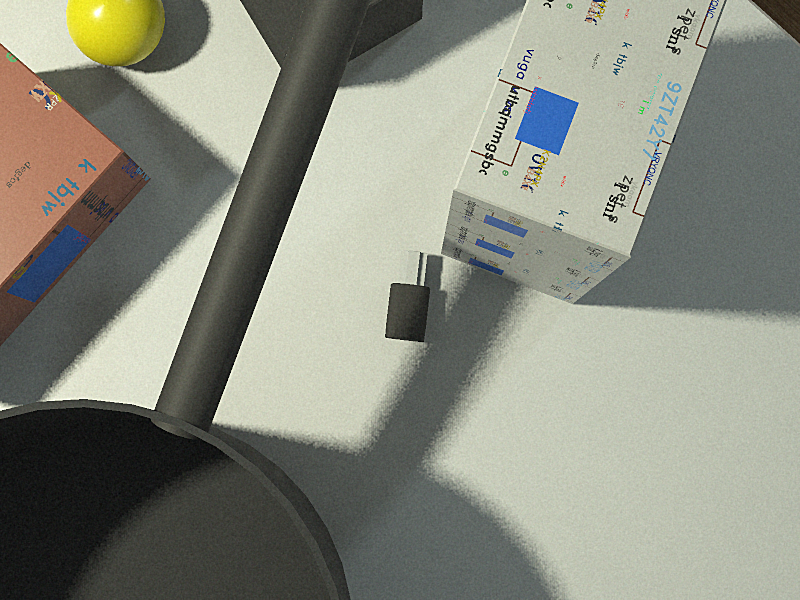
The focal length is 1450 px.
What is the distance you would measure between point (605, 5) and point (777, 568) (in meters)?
0.281

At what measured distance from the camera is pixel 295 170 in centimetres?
52.1

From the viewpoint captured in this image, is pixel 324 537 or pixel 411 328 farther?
pixel 411 328

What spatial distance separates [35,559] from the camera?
2.075 ft

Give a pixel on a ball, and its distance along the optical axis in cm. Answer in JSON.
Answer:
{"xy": [115, 29], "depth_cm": 61.8}

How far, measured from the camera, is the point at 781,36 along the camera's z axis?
658 mm

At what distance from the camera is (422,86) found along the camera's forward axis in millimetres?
656

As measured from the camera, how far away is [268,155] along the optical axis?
1.699 feet

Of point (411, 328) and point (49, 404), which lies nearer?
point (49, 404)

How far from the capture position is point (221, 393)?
535 mm

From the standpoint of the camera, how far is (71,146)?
0.589 m

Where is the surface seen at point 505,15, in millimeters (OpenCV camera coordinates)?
(48, -130, 659)

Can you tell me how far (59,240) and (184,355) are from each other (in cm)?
10.9

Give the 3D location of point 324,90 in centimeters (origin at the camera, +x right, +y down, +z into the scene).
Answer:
(-2.7, -7.5, 51.8)

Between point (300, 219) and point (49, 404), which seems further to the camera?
point (300, 219)

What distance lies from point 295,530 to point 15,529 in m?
0.123

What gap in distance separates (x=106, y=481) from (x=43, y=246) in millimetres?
112

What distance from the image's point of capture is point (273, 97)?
0.521 metres
